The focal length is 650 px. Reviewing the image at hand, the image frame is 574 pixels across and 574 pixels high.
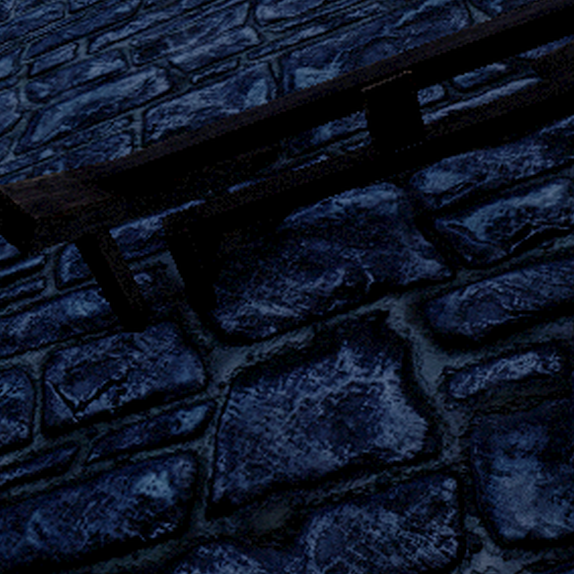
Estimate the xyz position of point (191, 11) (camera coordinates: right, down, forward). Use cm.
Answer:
(-79, -208, 562)

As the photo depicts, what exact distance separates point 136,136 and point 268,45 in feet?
3.64

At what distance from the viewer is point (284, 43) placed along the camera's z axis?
15.6 ft

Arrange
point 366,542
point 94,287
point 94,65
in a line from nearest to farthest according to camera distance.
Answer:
point 366,542
point 94,287
point 94,65

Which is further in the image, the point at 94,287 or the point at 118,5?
the point at 118,5

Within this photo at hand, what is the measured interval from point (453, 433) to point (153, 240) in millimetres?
1945

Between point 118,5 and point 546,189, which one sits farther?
point 118,5

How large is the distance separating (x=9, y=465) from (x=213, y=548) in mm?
1064

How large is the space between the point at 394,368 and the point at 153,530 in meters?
1.09

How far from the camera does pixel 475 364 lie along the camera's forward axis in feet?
8.00

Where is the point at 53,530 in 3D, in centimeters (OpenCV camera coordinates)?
(-89, 92, 227)

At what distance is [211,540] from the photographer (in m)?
2.11

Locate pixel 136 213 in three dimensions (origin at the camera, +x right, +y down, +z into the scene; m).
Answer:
(-0.63, -0.29, 2.78)

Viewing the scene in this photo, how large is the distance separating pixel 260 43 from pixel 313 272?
7.92ft

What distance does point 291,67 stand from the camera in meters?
4.48

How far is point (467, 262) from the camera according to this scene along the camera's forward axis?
2834 mm

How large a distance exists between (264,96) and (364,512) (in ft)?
9.60

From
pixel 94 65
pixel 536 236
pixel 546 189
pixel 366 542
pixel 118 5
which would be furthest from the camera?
pixel 118 5

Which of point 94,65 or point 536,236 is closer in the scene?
point 536,236

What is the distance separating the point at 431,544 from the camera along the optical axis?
195cm

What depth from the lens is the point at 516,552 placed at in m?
1.88

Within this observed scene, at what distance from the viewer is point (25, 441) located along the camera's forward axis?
8.68ft

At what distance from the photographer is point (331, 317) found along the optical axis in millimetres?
2779
